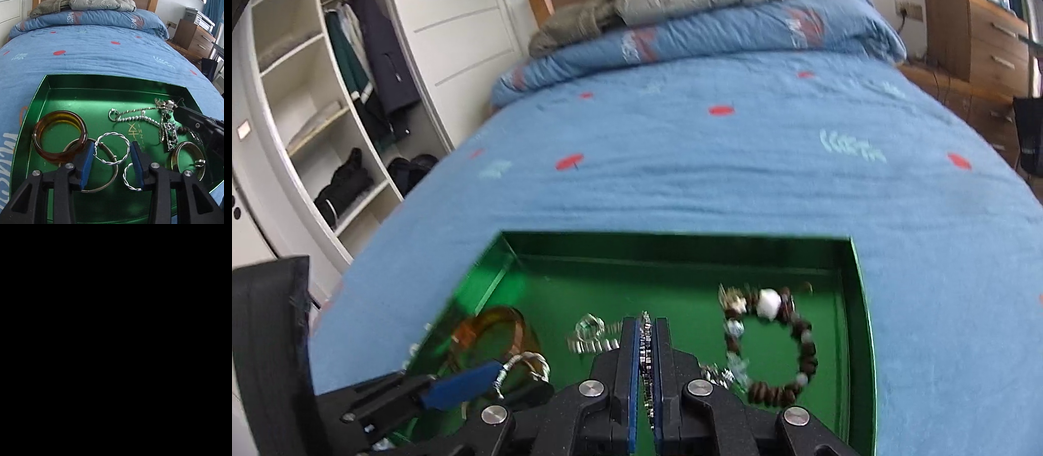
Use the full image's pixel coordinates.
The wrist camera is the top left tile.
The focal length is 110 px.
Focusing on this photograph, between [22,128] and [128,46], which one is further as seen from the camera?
[128,46]

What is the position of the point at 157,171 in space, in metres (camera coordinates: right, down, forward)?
(0.033, 0.043, 0.070)

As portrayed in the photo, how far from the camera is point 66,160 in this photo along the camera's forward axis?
0.363ft

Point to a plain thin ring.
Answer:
[106,182]

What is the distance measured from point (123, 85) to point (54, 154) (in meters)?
0.164

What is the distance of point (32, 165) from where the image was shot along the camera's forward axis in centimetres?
10.8

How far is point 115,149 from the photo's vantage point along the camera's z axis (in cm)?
14.5

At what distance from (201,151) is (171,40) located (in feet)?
5.718

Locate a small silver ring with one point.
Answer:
(199, 163)

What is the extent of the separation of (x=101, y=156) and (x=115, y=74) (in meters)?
0.199

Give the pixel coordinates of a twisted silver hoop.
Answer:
(112, 148)

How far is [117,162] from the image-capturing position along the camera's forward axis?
124mm

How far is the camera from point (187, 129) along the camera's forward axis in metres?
0.179

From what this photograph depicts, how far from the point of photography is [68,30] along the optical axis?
56.1cm

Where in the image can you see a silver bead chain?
(136, 118)

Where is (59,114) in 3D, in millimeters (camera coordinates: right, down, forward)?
(-75, 3, 150)

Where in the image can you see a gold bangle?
(187,160)

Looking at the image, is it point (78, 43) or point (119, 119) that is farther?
point (78, 43)

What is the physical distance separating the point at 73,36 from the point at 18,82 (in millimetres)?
396

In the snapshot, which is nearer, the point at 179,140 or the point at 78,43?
the point at 179,140

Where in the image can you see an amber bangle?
(60, 135)

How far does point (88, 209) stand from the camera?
3.54 inches

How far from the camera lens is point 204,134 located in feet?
0.220
